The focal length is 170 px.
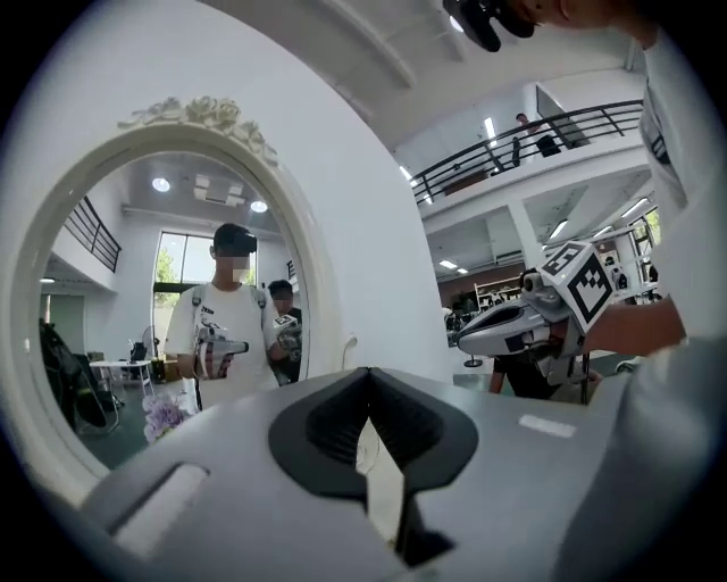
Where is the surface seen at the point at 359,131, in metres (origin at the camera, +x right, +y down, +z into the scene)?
(-0.028, -0.722, 0.628)

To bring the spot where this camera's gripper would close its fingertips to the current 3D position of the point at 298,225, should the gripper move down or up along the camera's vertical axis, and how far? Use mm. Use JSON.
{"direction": "up", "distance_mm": 163}

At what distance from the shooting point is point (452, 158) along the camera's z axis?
250.1 centimetres

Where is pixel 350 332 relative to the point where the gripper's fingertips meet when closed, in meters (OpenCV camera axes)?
(-0.037, 0.034, 0.217)

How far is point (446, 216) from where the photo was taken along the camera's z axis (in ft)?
8.45

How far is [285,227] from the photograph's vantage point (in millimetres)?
290

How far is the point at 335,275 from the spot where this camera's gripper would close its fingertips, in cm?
24.7

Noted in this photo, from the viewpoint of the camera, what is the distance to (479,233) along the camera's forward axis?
120.40 inches

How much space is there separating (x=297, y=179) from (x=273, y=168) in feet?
0.20

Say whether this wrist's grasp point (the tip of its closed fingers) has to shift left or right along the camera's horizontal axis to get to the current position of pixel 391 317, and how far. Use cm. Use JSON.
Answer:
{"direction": "right", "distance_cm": 6.3}

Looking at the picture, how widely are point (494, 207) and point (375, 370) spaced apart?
2.96 meters

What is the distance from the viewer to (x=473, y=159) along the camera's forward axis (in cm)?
230.4

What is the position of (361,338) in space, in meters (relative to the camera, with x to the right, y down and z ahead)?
(-0.008, 0.108, 0.357)

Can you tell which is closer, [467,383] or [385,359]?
[385,359]

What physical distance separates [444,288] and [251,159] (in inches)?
237.25

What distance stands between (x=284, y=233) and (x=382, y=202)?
17.00 inches

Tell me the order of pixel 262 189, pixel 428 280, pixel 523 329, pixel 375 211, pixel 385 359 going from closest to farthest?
pixel 523 329
pixel 262 189
pixel 385 359
pixel 375 211
pixel 428 280

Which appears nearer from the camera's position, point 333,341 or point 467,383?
point 333,341

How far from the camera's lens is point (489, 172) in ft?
7.01

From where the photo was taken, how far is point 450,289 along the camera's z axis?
542.8 centimetres

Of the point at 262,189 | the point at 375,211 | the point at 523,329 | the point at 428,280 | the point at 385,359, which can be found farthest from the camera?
the point at 428,280

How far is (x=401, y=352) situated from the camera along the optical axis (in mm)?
470

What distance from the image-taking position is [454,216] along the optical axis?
2.48 metres

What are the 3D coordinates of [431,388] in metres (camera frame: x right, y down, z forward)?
(0.033, 0.050, 0.075)

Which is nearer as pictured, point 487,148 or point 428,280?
point 428,280

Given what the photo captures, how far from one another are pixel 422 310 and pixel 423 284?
0.14 metres

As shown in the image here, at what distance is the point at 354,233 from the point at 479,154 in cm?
345.2
